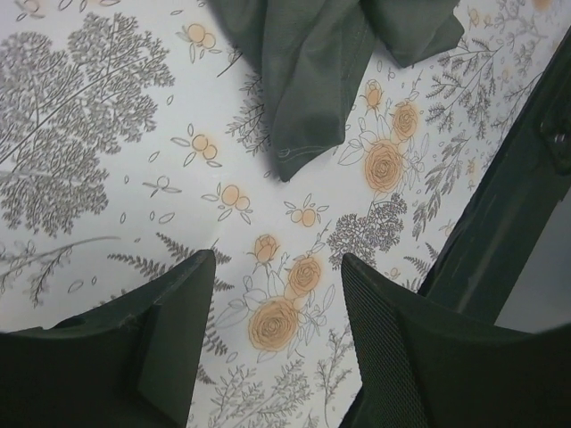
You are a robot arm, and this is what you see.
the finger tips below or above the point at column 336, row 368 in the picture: Above.
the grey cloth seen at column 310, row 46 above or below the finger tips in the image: Above.
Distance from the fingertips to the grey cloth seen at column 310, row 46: 0.115 m.
